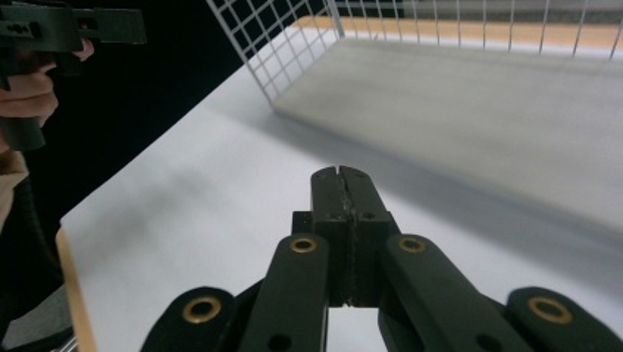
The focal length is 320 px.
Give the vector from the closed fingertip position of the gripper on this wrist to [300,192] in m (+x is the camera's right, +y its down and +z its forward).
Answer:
(-0.019, 0.011, 0.210)

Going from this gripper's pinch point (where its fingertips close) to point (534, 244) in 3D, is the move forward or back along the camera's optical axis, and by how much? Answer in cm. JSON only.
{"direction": "forward", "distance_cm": 9.8}

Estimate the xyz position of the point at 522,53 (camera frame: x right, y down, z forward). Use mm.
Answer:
(201, -116, 301)

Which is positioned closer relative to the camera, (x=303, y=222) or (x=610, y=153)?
(x=303, y=222)

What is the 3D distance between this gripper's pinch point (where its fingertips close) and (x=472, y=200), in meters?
0.177

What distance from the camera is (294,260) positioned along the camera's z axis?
2.63 inches

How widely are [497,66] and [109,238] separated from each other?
479mm

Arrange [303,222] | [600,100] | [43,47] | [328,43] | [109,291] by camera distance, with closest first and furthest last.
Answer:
1. [303,222]
2. [43,47]
3. [600,100]
4. [109,291]
5. [328,43]

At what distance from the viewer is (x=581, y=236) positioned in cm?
20.2

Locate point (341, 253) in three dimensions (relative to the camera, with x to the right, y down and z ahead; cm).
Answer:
(0.8, 2.0, 8.0)

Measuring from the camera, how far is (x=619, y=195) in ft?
0.641

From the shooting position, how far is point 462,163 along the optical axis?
25.4 centimetres

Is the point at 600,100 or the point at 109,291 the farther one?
the point at 109,291

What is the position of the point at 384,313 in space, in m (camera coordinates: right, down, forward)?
(0.017, 0.031, 0.073)

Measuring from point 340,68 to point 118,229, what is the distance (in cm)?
35.1

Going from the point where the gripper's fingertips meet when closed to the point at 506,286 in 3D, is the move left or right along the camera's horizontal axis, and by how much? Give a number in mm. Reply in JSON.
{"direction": "right", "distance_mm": 116}

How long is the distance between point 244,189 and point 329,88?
16.1 cm

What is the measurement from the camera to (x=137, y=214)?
1.334 feet

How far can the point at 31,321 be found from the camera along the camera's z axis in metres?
1.256

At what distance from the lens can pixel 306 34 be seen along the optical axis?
1.713 ft

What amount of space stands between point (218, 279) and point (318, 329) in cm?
27.1

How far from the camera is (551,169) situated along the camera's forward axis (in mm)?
222

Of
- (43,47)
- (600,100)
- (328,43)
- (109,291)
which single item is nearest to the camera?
(43,47)

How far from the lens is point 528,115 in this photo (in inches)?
10.10

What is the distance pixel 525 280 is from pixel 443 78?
207 mm

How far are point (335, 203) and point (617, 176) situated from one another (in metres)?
0.220
